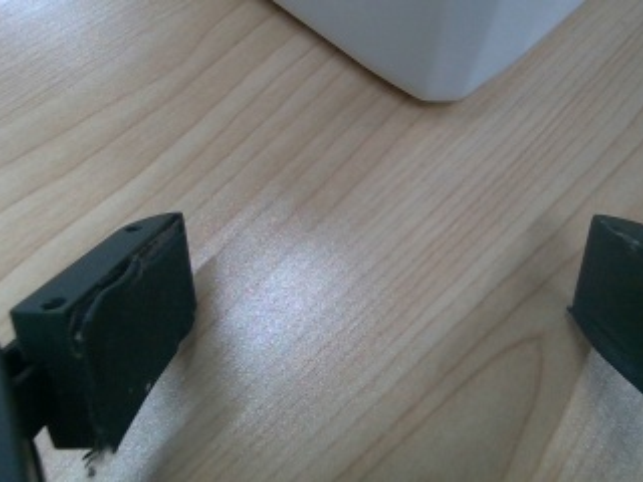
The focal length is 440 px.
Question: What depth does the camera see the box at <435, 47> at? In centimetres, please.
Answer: 10 centimetres

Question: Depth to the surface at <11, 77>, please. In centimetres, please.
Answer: 14 centimetres

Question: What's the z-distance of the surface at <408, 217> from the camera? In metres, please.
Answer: 0.11 metres

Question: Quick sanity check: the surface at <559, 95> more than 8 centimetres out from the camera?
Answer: yes

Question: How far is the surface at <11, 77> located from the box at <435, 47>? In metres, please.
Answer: 0.13 metres

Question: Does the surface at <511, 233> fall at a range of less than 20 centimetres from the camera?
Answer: yes

